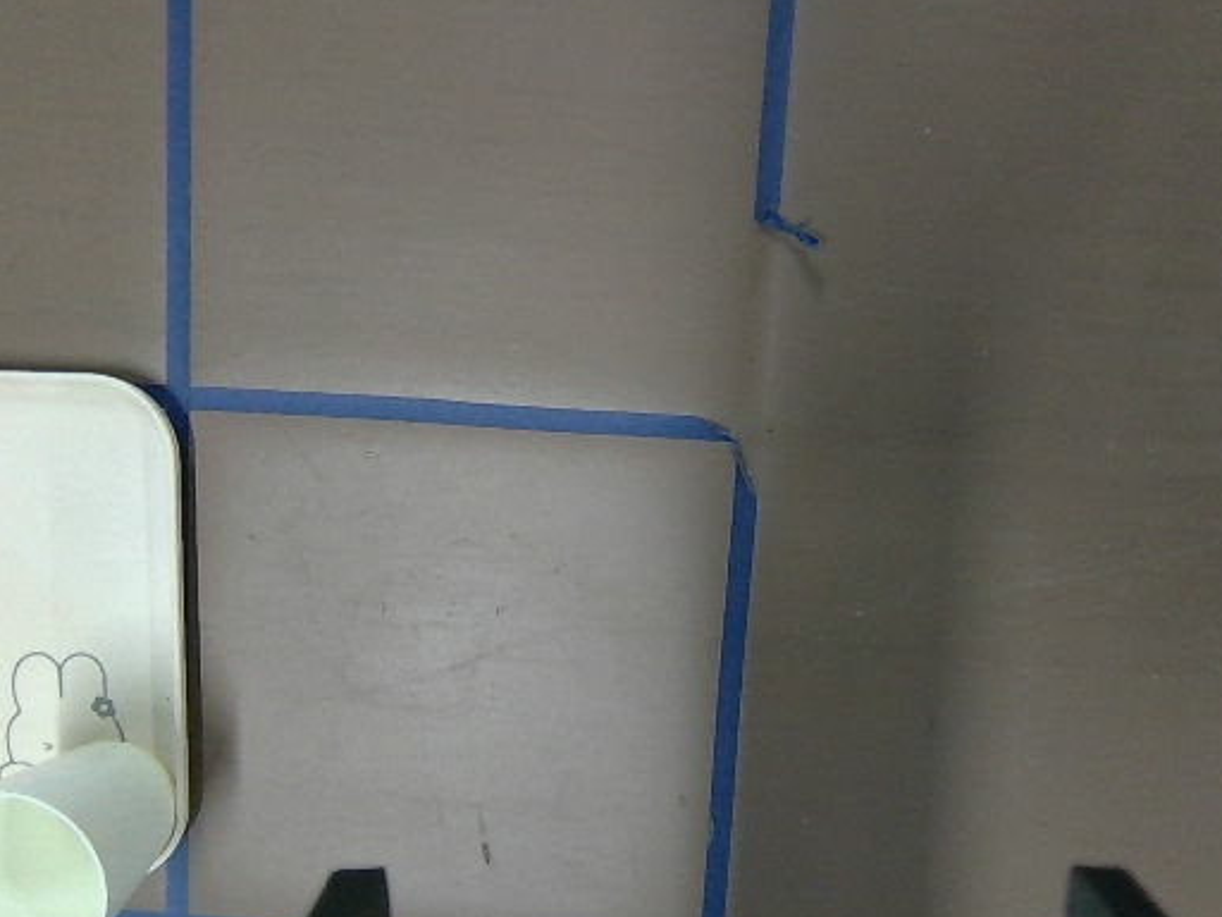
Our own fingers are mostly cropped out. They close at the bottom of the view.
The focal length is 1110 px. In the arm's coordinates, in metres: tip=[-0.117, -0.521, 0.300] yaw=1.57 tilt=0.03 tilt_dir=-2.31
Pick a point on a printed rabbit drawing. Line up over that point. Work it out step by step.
Printed rabbit drawing: at (44, 684)
Going straight down, the gripper lands at: (704, 559)
Offset right in the picture ≈ -0.291 m
Offset up in the picture ≈ -0.051 m
Picture right, in the arm's axes = (cos(yaw), sin(yaw)) = (cos(1.57), sin(1.57)) = (0.001, 1.000)
Picture up, in the arm's axes = (-sin(yaw), cos(yaw)) = (-1.000, 0.001)
Move = offset right × picture right + offset up × picture up = -0.291 × (0.001, 1.000) + (-0.051) × (-1.000, 0.001) = (0.051, -0.291) m
Target = tip + move = (-0.117, -0.521) + (0.051, -0.291) = (-0.066, -0.812) m
Length of the move = √(0.051² + (-0.291)²) = 0.295 m
Lined up already (within 0.02 m)? 0.295 ≥ 0.02, so no
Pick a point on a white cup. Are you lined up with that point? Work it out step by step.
White cup: at (22, 868)
Going straight down, the gripper lands at: (704, 559)
Offset right in the picture ≈ -0.289 m
Offset up in the picture ≈ -0.123 m
Picture right, in the arm's axes = (cos(yaw), sin(yaw)) = (cos(1.57), sin(1.57)) = (0.001, 1.000)
Picture up, in the arm's axes = (-sin(yaw), cos(yaw)) = (-1.000, 0.001)
Move = offset right × picture right + offset up × picture up = -0.289 × (0.001, 1.000) + (-0.123) × (-1.000, 0.001) = (0.123, -0.289) m
Target = tip + move = (-0.117, -0.521) + (0.123, -0.289) = (0.006, -0.810) m
Length of the move = √(0.123² + (-0.289)²) = 0.314 m
Lined up (within 0.02 m)? 0.314 ≥ 0.02, so no
